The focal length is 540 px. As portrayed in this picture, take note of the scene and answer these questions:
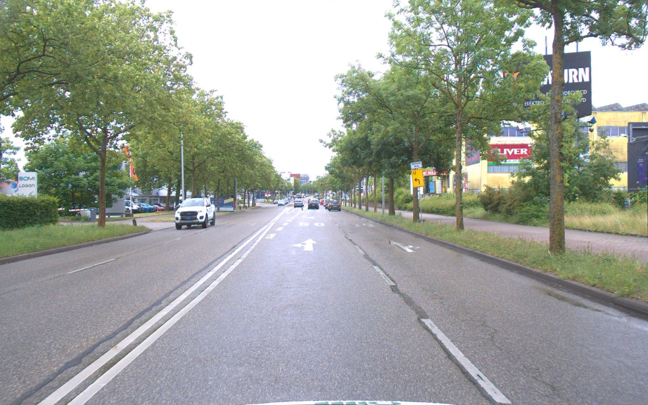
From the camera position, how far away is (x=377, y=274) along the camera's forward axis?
1162 centimetres

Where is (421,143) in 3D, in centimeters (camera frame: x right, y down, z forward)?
(615, -354, 3653)

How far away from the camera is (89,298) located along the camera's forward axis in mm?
8945

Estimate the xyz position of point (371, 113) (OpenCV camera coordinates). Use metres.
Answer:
(2.38, -4.66, 31.21)

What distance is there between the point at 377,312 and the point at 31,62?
18703mm

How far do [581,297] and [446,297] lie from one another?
2309 mm

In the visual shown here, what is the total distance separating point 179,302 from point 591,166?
2507 cm

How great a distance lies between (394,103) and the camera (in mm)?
27143

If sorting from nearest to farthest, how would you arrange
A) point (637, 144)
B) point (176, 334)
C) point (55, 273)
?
point (176, 334) < point (55, 273) < point (637, 144)

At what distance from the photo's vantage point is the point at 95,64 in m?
18.4

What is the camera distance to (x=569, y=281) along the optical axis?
1028 centimetres

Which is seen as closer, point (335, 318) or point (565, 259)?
point (335, 318)

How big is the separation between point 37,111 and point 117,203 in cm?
1887

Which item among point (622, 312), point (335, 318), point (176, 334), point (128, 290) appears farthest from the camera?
point (128, 290)

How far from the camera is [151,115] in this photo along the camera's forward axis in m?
28.9

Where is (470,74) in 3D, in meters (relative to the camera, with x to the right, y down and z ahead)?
(5.08, -4.26, 19.57)

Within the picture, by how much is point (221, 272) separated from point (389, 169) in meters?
26.5

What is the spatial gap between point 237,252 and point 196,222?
1847 centimetres

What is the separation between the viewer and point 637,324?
7139 mm

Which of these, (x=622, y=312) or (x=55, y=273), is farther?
(x=55, y=273)

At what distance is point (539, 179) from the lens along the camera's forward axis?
28.6 meters

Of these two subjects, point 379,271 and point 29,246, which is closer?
point 379,271

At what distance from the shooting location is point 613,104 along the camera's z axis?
7289cm
